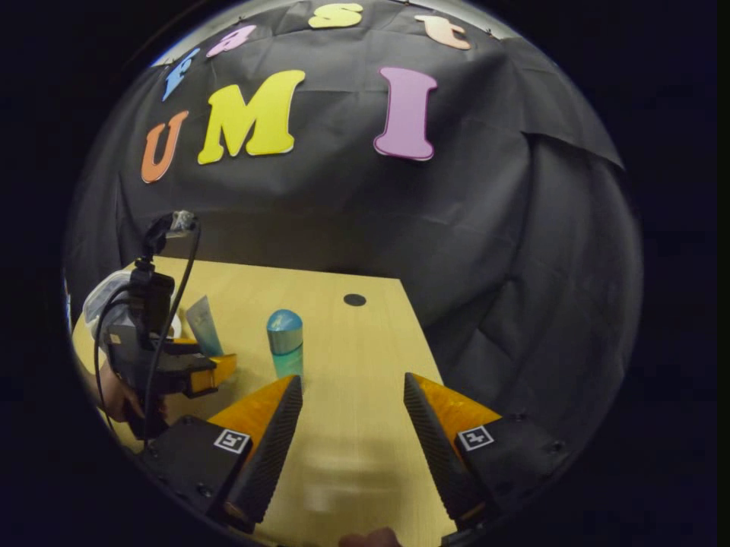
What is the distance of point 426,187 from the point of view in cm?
71.9

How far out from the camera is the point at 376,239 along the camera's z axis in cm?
77.5

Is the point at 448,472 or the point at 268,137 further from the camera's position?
the point at 268,137

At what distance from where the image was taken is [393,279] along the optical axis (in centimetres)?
82.7

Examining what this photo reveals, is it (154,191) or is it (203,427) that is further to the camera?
(154,191)

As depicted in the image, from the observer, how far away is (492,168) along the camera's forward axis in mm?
710

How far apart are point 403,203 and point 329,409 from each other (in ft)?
2.136

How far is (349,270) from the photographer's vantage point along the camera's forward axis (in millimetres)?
815

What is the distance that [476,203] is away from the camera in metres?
0.759

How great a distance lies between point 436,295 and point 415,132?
25.00 inches

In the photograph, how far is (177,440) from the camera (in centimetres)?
4.9

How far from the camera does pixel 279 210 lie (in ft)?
2.323

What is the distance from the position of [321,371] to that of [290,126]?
2.405 feet

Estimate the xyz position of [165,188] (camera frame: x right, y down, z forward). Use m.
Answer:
(-0.661, -0.358, 0.596)

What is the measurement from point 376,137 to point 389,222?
302 mm

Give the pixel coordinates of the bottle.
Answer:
(284,343)

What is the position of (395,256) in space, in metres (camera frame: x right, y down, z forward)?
(0.101, -0.065, 0.807)

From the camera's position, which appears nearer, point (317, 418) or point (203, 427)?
point (203, 427)
